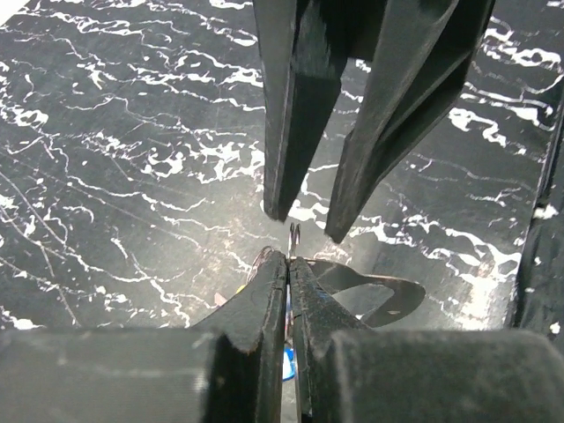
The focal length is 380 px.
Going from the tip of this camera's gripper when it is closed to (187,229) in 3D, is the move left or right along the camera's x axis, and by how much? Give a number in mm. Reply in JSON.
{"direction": "left", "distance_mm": 87}

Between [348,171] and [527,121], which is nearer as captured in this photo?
[348,171]

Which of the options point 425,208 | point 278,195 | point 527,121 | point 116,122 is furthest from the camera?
point 116,122

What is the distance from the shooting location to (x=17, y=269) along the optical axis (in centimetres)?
35.3

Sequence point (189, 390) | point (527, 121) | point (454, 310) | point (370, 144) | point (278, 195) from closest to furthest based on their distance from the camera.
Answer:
point (189, 390) → point (370, 144) → point (278, 195) → point (454, 310) → point (527, 121)

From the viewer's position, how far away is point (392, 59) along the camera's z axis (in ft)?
0.338

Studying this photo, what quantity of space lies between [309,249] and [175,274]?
4.56 inches

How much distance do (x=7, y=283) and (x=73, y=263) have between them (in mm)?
62

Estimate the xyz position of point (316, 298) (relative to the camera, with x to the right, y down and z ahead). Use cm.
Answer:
(0.9, 2.2, 9.4)

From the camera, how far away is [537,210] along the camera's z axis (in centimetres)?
30.7

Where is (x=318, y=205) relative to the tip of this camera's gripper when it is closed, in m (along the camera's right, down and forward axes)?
(0.030, -0.024, 0.189)

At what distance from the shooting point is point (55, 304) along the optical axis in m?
0.330

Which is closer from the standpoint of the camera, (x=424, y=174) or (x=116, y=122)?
(x=424, y=174)

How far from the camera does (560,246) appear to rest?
29.1 centimetres

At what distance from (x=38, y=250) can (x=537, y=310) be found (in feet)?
1.397

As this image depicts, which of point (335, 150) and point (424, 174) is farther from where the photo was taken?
point (335, 150)

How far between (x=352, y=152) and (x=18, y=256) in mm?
364

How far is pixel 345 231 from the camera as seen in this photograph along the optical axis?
13.1cm

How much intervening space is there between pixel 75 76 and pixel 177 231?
0.892 feet

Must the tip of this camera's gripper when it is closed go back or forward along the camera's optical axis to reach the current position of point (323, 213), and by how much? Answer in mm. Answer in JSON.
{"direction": "forward", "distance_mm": 185}

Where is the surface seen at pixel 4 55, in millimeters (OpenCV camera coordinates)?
(-366, -205, 510)

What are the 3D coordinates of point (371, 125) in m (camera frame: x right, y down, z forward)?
(0.027, -0.026, 0.113)

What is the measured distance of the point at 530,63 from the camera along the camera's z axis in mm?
377

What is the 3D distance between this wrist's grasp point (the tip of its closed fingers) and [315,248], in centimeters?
17.2

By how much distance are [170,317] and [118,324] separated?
4.4 cm

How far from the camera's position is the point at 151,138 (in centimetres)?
40.3

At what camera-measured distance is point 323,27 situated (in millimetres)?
122
